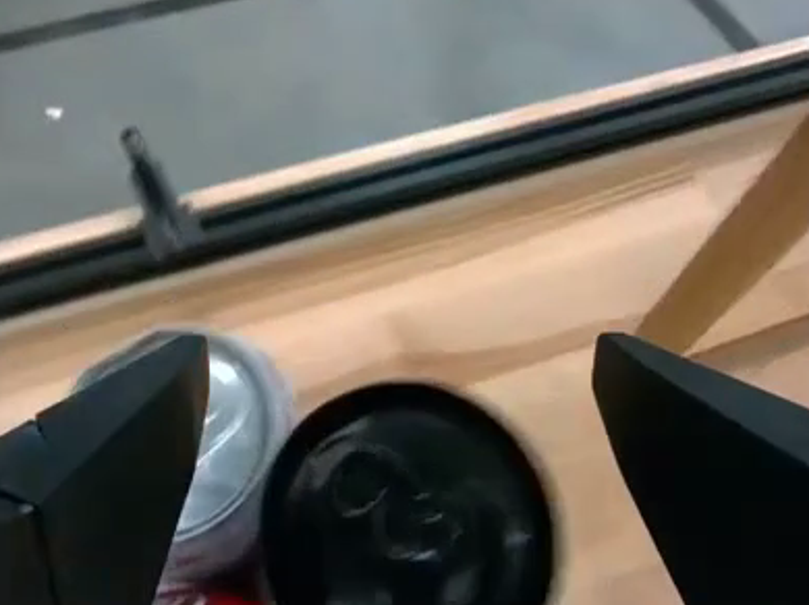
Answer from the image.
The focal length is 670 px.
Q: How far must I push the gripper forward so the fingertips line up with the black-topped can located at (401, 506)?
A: 0.012 m
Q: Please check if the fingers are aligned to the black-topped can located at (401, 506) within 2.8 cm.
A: no
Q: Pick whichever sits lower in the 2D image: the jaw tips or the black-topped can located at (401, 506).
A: the black-topped can located at (401, 506)
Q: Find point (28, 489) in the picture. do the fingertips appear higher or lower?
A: higher
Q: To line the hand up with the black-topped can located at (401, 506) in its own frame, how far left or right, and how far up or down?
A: right by 0.001 m and down by 0.039 m
